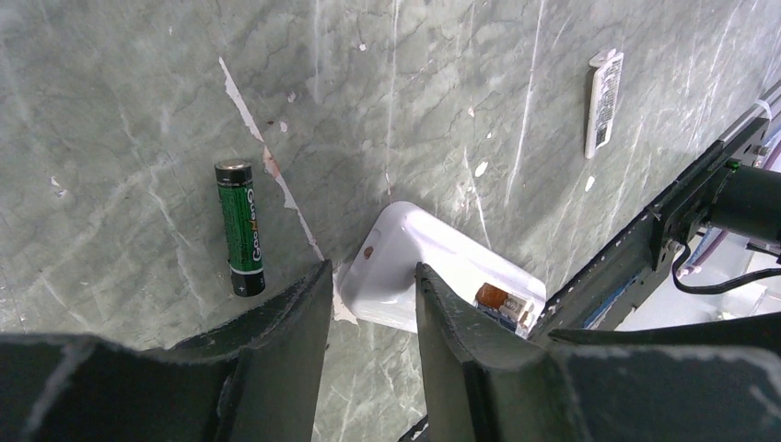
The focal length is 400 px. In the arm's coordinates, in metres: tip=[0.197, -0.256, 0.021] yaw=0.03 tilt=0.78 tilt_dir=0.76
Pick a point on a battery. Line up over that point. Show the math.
Battery: pixel (234, 169)
Spot straight below the gripper: (369, 267)
Gap right in the image: about -0.045 m
Gap up in the image: about 0.044 m
Image right, in the arm's axes = (cos(yaw), sin(yaw)) = (cos(0.03), sin(0.03)) = (1.000, 0.030)
Image up, in the arm's axes = (-sin(yaw), cos(yaw)) = (-0.030, 1.000)
Move = gap right * image right + gap up * image up = -0.045 * (1.000, 0.030) + 0.044 * (-0.030, 1.000) = (-0.046, 0.043) m
New position = tip + move = (0.197, -0.256) + (-0.046, 0.043) = (0.151, -0.213) m
Distance to move = sqrt((-0.046)^2 + 0.043^2) = 0.063 m
Already lined up (within 0.02 m)? 0.063 >= 0.02, so no
